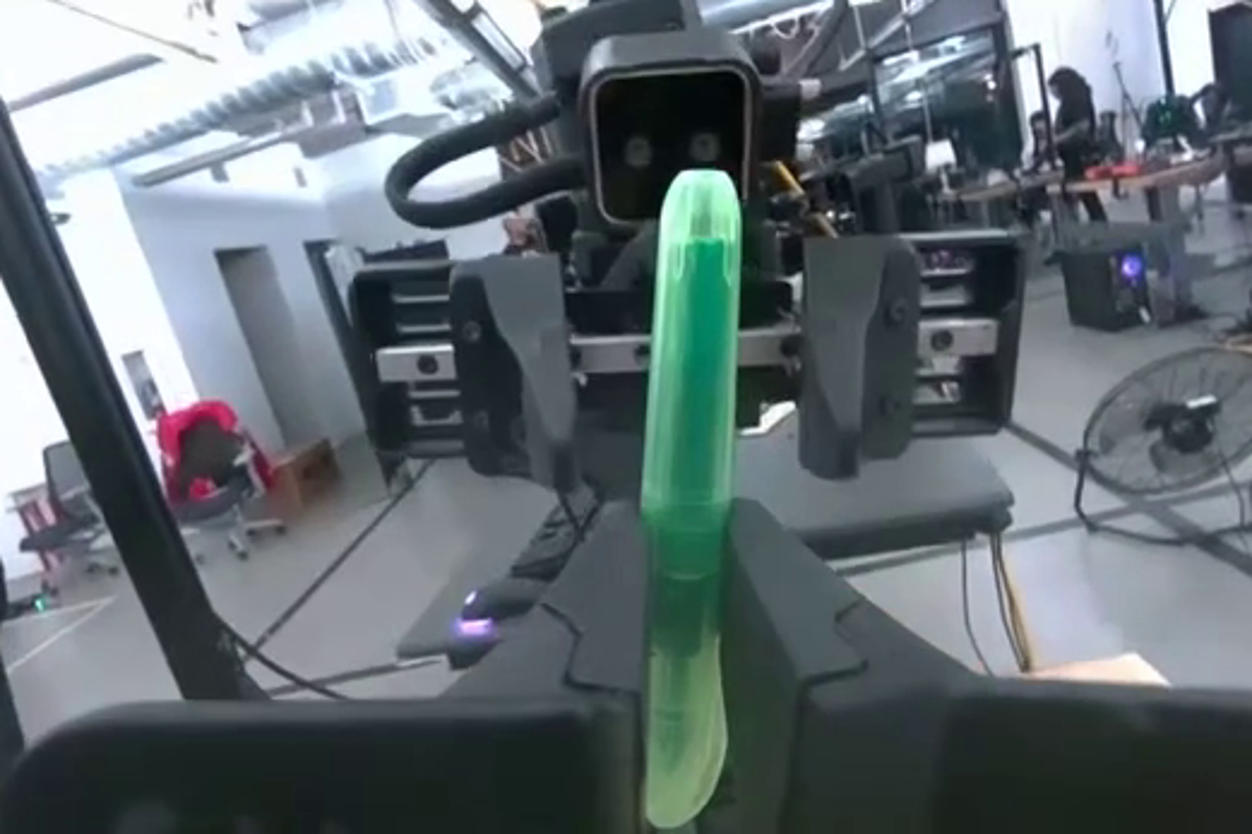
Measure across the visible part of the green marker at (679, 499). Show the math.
Real span ≈ 1.1 cm
Edges: (642, 498), (728, 501)
Span in the image = √((728 - 642)² + (501 - 498)²) = 86 px
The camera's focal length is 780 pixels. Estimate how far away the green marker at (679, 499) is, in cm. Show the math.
Distance from the camera = focal length × real span / span in the image = 780 × 1.1 / 86 = 10.0 cm
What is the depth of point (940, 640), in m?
2.144
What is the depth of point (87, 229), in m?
5.225
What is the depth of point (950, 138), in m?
5.535
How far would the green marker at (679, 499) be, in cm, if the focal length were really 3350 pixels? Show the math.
Distance from the camera = focal length × real span / span in the image = 3350 × 1.1 / 86 = 42.8 cm
